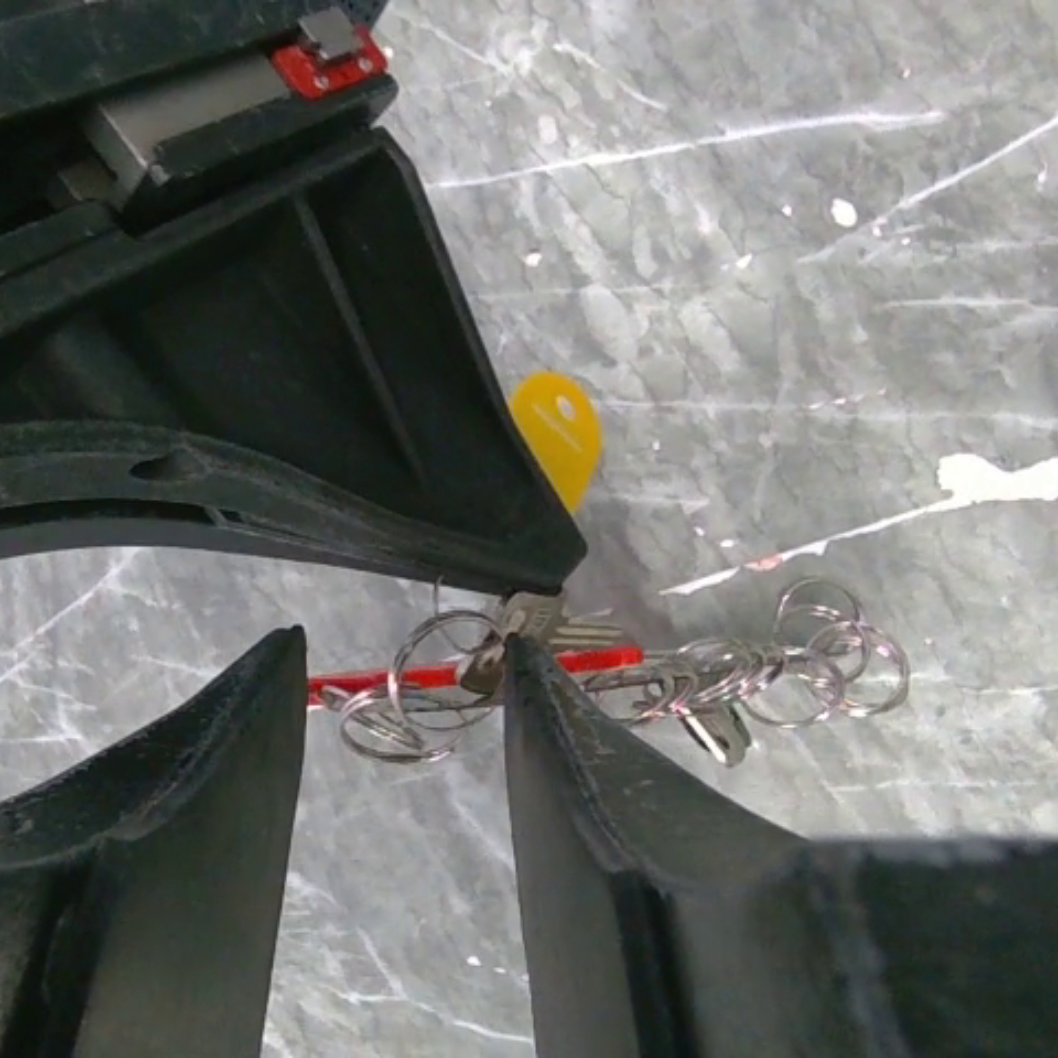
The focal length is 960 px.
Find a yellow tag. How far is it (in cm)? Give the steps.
Location: (554, 413)
Edges: (530, 377), (592, 479)
Size in pixels = sqrt((592 - 530)^2 + (479 - 377)^2) = 119 px
True size ≈ 2.3 cm
Depth = focal length * true size / size in pixels = 960 * 2.3 / 119 = 18.6 cm
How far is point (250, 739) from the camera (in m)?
0.104
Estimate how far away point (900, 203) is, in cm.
25.3
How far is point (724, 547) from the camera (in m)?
0.280
